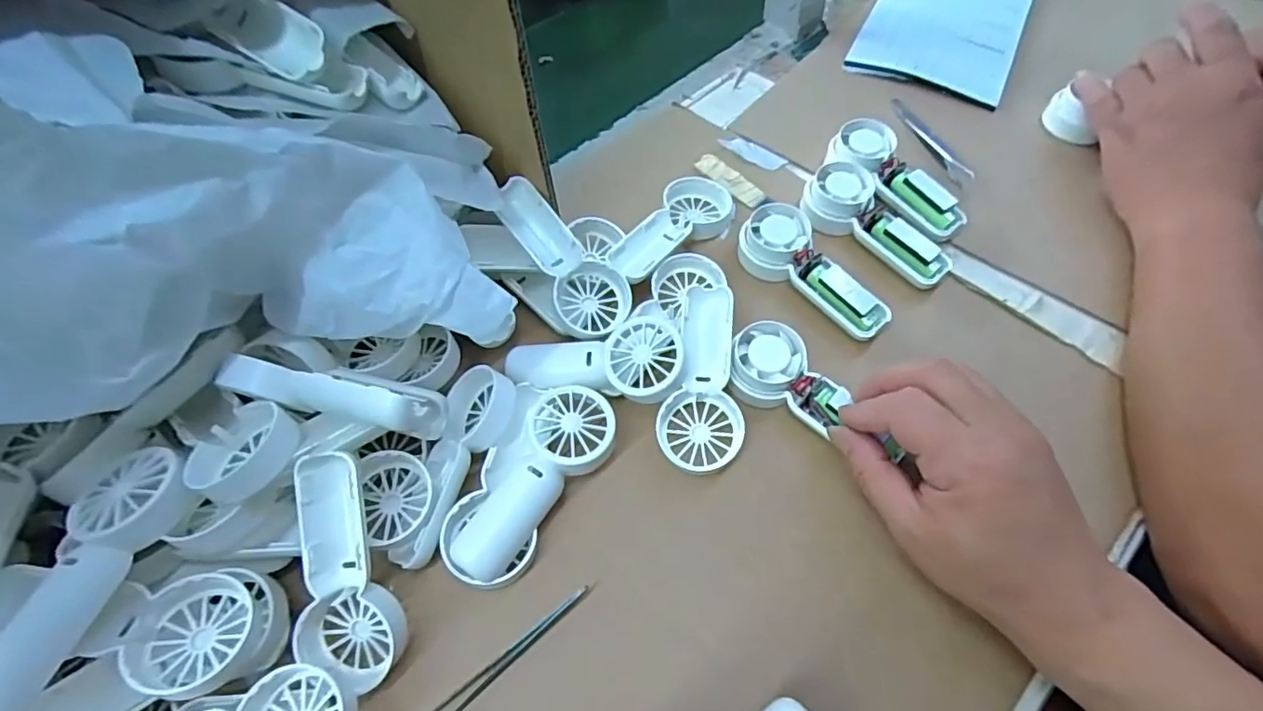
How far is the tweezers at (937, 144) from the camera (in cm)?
45.3
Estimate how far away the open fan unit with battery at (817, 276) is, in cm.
37.2
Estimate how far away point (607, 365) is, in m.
0.33
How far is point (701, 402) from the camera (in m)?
0.33
